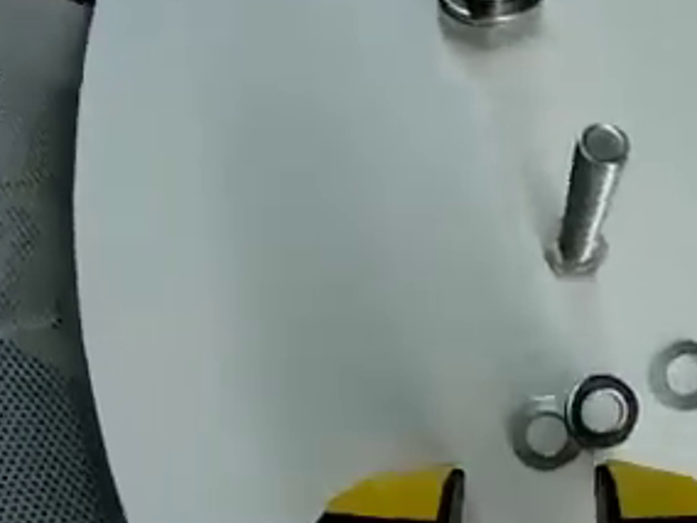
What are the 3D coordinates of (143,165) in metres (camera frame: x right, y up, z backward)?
(-0.086, 0.037, -0.199)

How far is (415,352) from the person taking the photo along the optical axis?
0.14 metres

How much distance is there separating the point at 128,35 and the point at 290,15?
99mm

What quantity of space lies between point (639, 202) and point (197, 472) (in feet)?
0.54

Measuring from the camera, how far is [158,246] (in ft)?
0.61

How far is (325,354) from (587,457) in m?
0.08

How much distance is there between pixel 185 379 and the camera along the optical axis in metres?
0.17

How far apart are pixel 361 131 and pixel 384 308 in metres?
0.06

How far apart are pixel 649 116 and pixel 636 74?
0.058ft

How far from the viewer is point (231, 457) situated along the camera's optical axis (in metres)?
0.15

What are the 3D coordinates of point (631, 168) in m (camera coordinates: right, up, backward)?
(0.085, 0.029, -0.139)

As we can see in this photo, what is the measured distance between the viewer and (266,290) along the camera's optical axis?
0.17 meters

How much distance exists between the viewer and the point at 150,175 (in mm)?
196

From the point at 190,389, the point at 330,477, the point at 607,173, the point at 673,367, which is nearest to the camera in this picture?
the point at 607,173

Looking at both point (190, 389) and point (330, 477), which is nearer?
point (330, 477)

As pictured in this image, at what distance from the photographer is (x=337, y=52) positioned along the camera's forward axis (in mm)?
185

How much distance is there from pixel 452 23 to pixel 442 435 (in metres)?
0.14

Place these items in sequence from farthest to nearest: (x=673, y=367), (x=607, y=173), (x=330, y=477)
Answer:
(x=330, y=477) > (x=673, y=367) > (x=607, y=173)

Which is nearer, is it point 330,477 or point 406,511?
point 406,511

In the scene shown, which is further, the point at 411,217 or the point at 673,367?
the point at 411,217

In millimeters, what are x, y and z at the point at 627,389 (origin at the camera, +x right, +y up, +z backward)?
(72, -35, -121)

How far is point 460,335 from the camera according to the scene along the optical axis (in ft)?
0.47

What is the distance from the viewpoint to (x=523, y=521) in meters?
0.12
